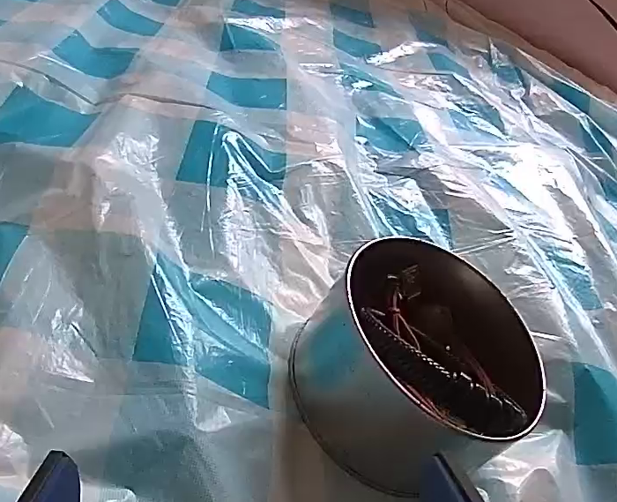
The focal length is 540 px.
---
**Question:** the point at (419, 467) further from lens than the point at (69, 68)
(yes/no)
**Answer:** No

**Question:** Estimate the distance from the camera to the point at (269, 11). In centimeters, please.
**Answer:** 55.2 cm or so.

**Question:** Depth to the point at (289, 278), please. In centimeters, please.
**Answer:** Estimated at 24.8 cm.

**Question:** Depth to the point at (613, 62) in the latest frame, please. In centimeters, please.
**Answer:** The camera is 78.8 cm from the point at (613, 62) in the latest frame.

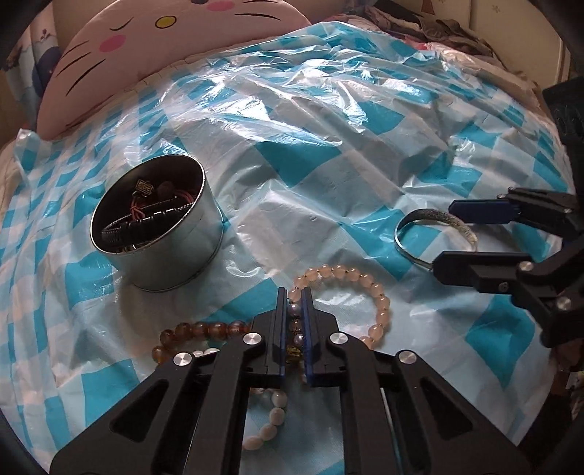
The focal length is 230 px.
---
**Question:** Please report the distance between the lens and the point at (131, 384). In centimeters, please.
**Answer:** Looks like 9.2 cm.

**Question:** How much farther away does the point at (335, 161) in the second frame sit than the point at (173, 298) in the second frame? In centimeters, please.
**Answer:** It's 4.3 cm deeper.

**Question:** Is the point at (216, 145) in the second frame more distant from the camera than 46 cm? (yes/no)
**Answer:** No

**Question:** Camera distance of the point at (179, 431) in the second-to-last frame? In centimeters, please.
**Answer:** 16.3 cm, roughly.

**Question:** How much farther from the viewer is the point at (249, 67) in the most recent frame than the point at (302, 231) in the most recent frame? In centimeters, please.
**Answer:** Roughly 26.4 cm farther from the camera.

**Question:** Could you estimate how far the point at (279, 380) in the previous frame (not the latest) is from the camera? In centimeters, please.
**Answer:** Looks like 20.6 cm.

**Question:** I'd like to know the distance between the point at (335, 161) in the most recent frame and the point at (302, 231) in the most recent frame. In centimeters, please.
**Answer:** Around 7.2 cm, point to point.

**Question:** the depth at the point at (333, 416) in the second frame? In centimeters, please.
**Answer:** Its depth is about 8.1 cm.

